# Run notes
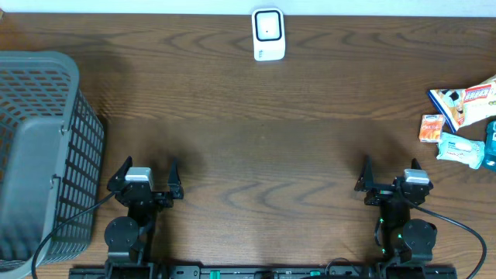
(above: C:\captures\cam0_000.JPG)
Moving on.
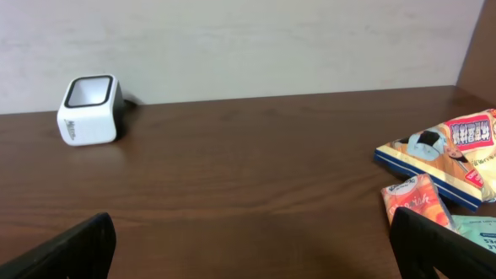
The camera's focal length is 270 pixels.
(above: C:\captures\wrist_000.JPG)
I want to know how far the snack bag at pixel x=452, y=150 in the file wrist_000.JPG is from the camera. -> About 0.321 meters.
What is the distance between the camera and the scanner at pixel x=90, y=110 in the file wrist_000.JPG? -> About 0.433 meters.
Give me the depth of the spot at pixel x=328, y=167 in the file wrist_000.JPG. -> About 0.396 meters.
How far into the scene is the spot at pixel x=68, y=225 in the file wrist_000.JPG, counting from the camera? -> About 0.318 meters.
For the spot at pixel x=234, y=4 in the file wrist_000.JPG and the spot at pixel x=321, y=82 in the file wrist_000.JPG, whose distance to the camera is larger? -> The spot at pixel x=321, y=82 in the file wrist_000.JPG.
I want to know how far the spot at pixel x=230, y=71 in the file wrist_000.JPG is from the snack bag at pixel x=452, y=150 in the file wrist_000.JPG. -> About 0.405 meters.
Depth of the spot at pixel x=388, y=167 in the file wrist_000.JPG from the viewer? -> About 0.390 meters.
